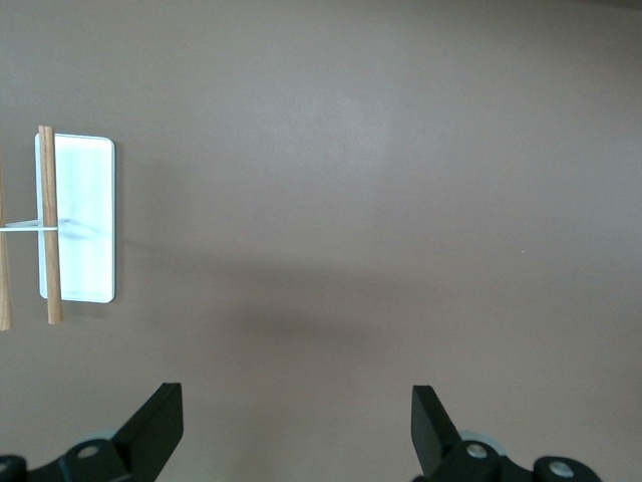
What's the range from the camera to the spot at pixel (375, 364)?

0.594 metres

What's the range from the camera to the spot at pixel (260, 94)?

0.531 metres

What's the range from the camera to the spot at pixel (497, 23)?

0.517 metres

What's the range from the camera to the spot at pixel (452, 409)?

0.607 metres

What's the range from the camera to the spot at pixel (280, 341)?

0.588 metres

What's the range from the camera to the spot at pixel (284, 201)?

0.555 metres

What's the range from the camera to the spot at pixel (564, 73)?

0.528 metres

